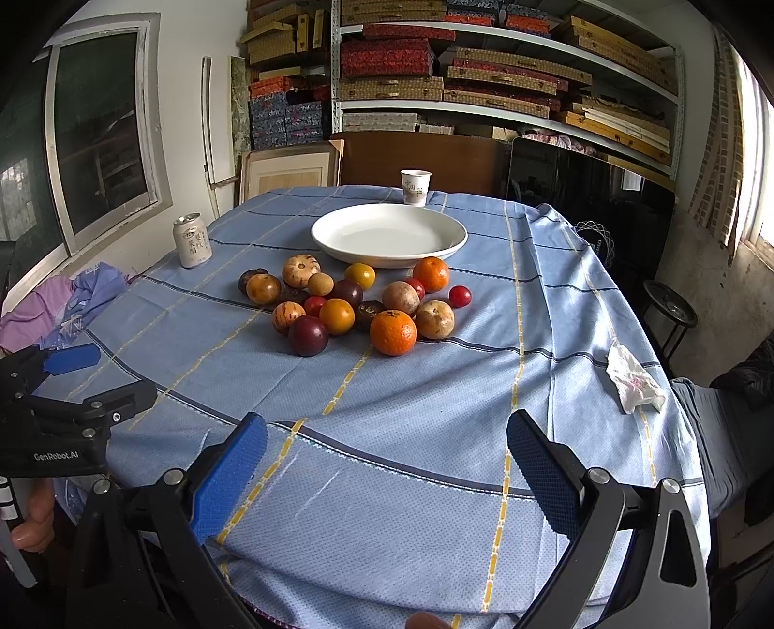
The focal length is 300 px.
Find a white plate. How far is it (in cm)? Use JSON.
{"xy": [377, 234], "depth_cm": 52.0}
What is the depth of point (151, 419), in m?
0.20
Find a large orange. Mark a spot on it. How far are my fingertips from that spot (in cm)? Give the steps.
Where the fingertips would meet: pixel (391, 412), depth ≈ 12.9 cm
Large orange: pixel (393, 330), depth ≈ 28.0 cm
Ahead = object depth - fingertip depth = 28.0 - 12.9 = 15.1 cm
Right of the fingertips ≈ 0.3 cm
Down from the fingertips ≈ -3.6 cm
Distance = √(ahead² + right² + down²) = √(15.1² + 0.3² + (-3.6)²) = 15.5 cm
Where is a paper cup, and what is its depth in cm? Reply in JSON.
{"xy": [415, 180], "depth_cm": 63.3}
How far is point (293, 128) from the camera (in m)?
1.41
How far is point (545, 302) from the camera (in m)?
0.35
